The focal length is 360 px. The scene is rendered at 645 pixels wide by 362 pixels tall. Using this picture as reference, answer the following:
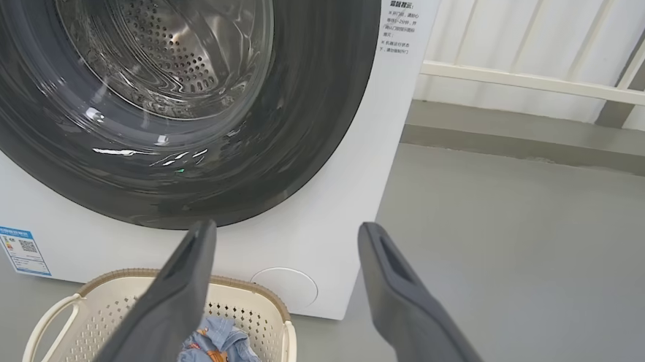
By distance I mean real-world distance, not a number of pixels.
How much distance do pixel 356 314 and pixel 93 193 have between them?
1.491 feet

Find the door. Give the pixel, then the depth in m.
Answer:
(334, 57), 0.322 m

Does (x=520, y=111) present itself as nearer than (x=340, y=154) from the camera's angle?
No

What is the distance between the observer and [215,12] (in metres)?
0.377

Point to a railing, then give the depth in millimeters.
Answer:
[575,85], 1221 millimeters

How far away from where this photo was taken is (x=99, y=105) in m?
0.403

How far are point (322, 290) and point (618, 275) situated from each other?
0.691 metres

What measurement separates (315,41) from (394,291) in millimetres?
282

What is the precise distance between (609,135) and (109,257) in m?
1.546

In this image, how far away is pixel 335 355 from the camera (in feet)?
1.850

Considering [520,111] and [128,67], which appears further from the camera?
[520,111]

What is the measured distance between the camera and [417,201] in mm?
948

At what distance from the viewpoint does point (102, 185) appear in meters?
0.402

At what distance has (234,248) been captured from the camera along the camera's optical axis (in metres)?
0.501

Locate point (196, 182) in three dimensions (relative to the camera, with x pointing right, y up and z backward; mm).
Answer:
(-142, -2, -397)

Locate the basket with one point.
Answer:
[60, 348]

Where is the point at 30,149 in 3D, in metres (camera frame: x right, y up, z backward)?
(-0.340, 0.037, -0.378)

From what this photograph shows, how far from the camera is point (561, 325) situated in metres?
0.697

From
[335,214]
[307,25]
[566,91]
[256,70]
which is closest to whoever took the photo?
[307,25]

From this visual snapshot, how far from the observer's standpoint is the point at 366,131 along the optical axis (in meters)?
0.401
